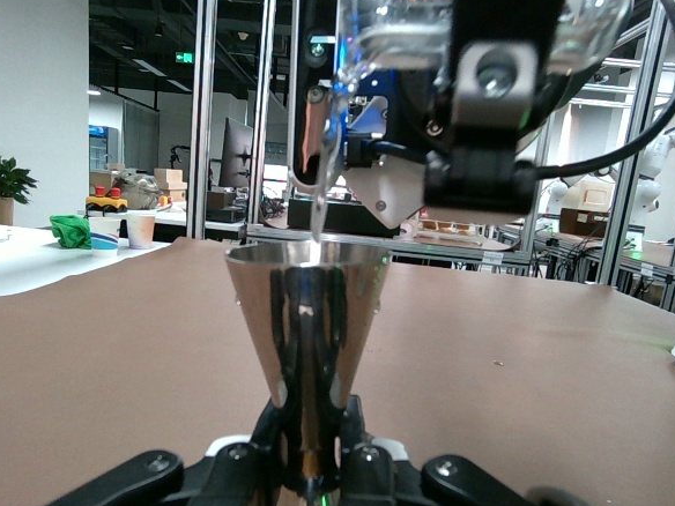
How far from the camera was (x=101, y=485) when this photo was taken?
10.1 cm

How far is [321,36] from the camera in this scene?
22.6 cm

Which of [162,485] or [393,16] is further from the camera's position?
[393,16]

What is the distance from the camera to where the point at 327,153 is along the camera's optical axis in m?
0.226

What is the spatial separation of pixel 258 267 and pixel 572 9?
5.60 inches

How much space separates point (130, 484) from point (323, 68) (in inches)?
7.84

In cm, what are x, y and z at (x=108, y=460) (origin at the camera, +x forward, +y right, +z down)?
(30.4, -15.8, 14.3)

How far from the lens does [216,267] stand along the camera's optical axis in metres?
0.967

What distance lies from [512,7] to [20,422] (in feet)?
1.361

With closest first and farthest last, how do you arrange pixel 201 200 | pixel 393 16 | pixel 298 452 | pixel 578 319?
pixel 298 452 < pixel 393 16 < pixel 578 319 < pixel 201 200

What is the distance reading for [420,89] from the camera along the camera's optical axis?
0.201 m

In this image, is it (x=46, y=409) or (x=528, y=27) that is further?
(x=46, y=409)

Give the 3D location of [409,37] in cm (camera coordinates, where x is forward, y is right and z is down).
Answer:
(18.2, 2.9, -8.7)

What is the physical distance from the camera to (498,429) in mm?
397

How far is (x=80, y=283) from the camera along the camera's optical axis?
73.4cm

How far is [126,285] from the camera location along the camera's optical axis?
0.753 meters

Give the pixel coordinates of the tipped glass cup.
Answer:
(410,42)

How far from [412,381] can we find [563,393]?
17.2 centimetres
